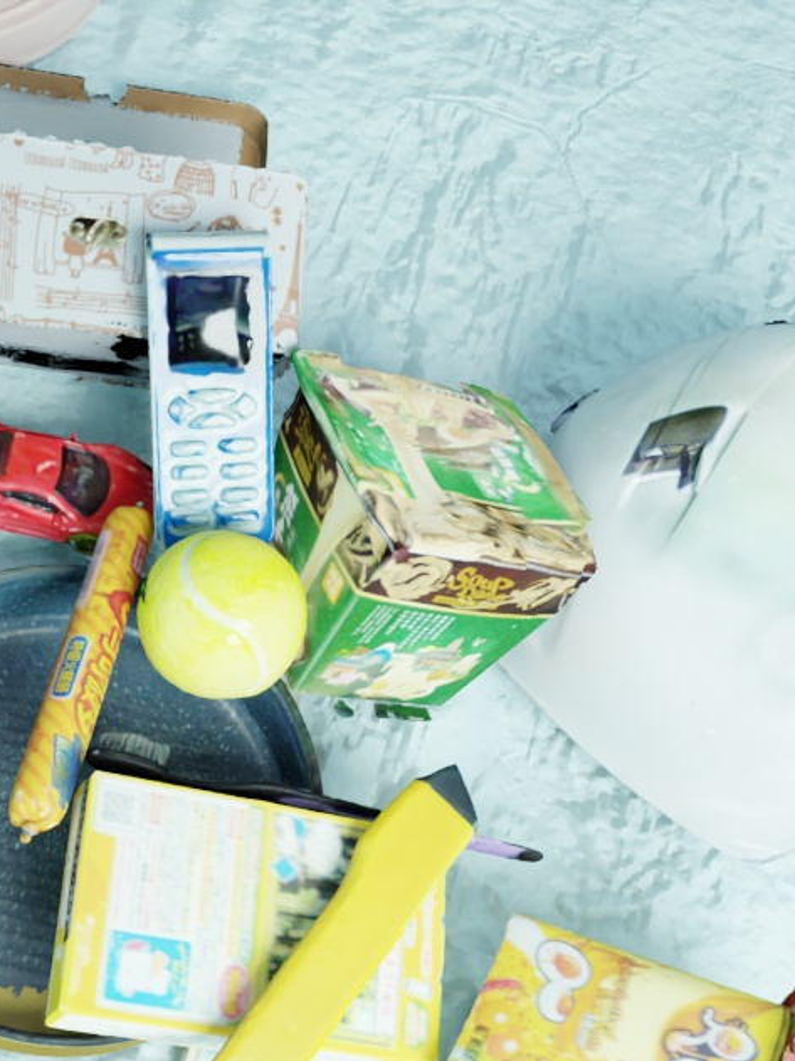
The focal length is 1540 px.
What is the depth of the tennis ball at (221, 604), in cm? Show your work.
Edges: (135, 614), (307, 614)
True size ≈ 6.6 cm
Apparent size = 307 - 135 = 172 px
Depth = focal length * true size / apparent size = 1540 * 6.6 / 172 = 59.1 cm
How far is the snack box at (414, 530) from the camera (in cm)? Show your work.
Edges: (414, 377), (414, 709)
True size ≈ 13.7 cm
Apparent size = 709 - 377 = 332 px
Depth = focal length * true size / apparent size = 1540 * 13.7 / 332 = 63.5 cm
